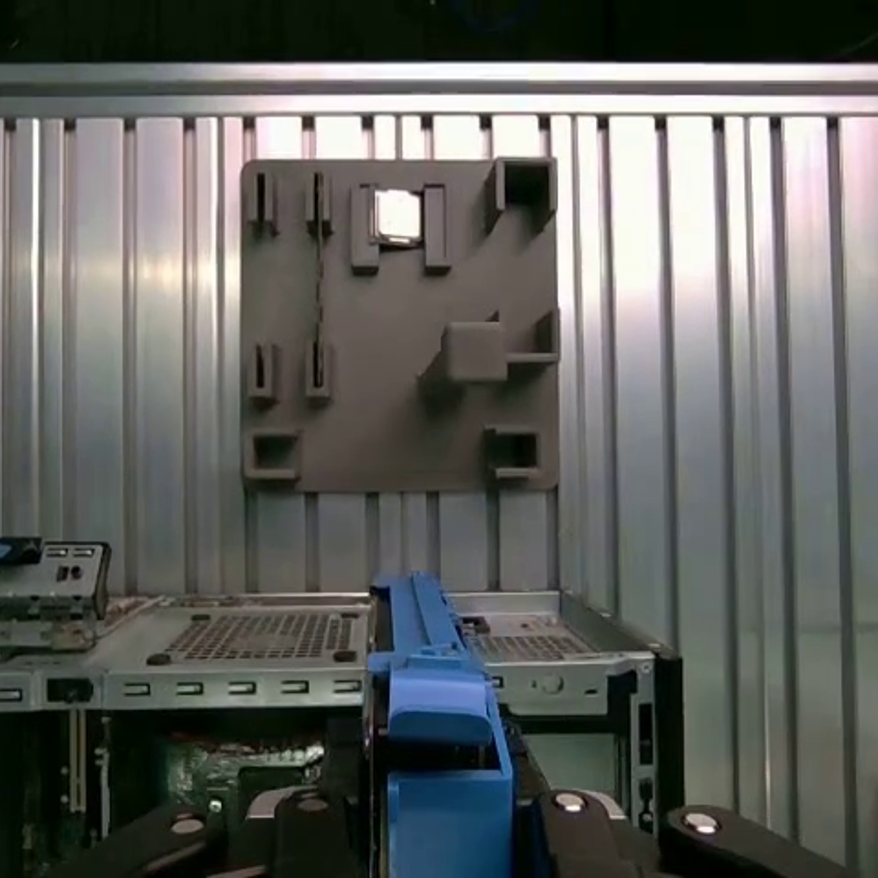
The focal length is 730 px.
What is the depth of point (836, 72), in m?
0.488
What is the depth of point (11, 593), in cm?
33.7
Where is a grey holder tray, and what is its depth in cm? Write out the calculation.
Pixel: (401, 374)
Endpoints: (399, 162), (401, 490)
Size in pixels = √((401 − 399)² + (490 − 162)²) = 328 px
Actual size ≈ 21.3 cm
Depth = focal length × actual size ÷ size in pixels = 730 × 21.3 ÷ 328 = 47.4 cm
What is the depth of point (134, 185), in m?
0.476
